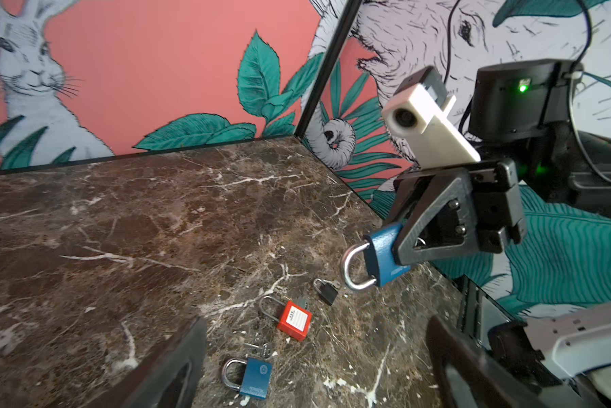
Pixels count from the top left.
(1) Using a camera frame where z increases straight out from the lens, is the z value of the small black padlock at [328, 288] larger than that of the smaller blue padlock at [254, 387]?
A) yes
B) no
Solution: A
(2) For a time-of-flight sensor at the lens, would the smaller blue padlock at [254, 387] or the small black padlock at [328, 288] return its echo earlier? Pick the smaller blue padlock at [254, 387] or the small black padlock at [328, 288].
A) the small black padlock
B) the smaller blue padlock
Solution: B
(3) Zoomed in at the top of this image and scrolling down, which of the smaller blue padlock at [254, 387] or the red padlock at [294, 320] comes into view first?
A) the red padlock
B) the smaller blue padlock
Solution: A
